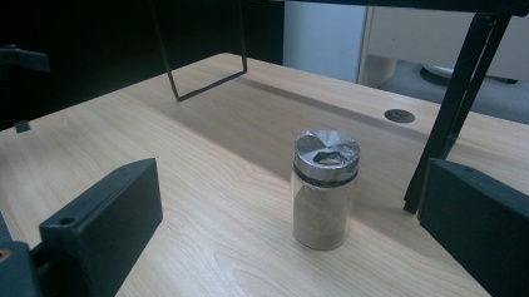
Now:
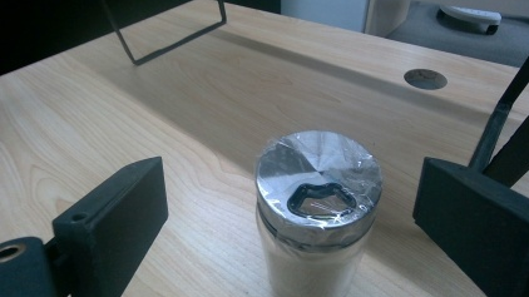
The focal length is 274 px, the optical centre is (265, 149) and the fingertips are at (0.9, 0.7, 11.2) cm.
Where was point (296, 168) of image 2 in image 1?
[316, 146]
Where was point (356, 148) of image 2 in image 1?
[347, 138]
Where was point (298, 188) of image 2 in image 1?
[318, 153]
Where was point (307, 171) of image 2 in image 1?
[322, 147]
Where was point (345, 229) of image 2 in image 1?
[342, 170]
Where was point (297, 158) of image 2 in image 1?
[316, 141]
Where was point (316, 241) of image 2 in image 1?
[327, 177]
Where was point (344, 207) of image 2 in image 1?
[341, 160]
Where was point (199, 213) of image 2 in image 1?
[241, 198]
